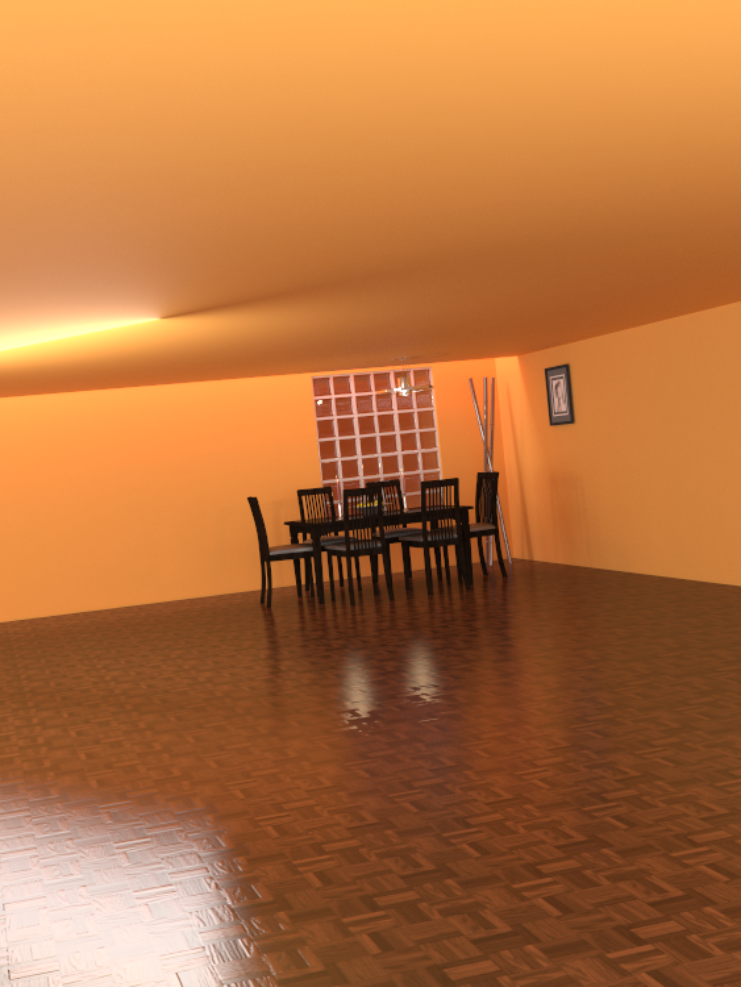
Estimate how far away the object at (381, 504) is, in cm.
870.4
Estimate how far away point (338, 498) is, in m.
8.538
